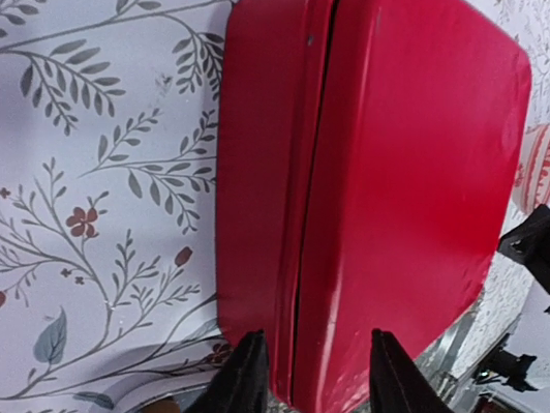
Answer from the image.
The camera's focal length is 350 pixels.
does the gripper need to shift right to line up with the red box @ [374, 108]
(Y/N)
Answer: Y
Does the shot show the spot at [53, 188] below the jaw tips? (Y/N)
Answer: N
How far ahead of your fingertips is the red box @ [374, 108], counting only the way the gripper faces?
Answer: about 3 centimeters
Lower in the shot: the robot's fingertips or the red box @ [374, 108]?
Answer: the robot's fingertips
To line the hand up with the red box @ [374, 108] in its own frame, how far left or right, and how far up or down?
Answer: right: 2 centimeters / up: 6 centimeters
